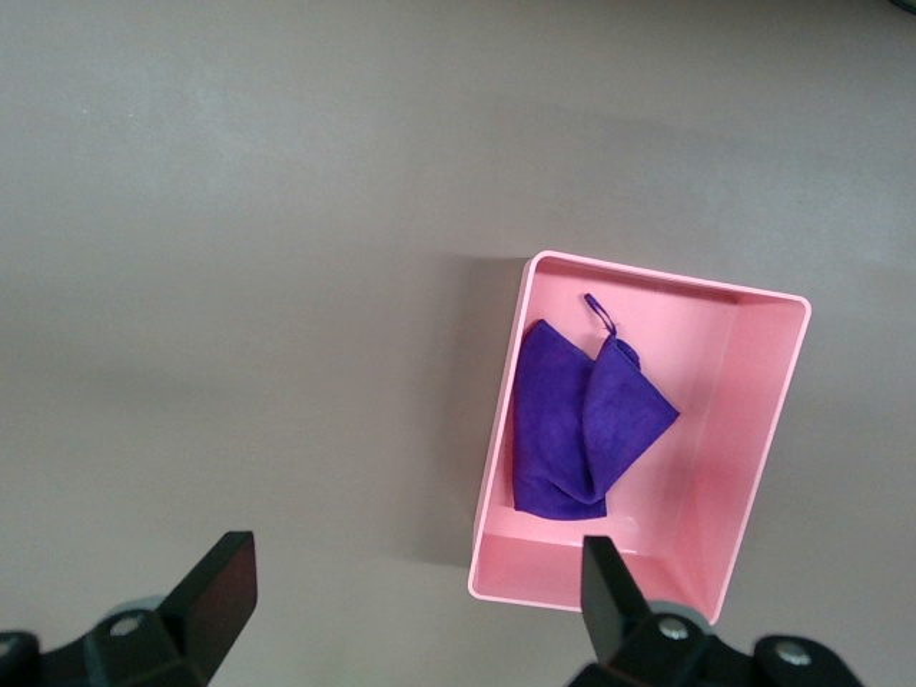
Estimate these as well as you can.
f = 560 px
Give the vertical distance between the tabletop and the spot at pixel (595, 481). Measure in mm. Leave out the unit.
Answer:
32
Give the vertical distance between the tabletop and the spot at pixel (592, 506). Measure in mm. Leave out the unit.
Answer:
20
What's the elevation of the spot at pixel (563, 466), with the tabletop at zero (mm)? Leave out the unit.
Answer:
25
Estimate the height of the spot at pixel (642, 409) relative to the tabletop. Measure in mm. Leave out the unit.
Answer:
20
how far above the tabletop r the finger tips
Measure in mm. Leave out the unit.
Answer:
403
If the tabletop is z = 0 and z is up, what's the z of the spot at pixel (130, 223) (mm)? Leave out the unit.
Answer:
0
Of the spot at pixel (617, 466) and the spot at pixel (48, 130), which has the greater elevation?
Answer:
spot at pixel (617, 466)
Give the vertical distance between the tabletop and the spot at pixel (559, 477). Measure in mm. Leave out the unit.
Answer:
30
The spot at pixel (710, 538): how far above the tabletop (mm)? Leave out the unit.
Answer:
56
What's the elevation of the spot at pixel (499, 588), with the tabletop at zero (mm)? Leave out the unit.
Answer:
88
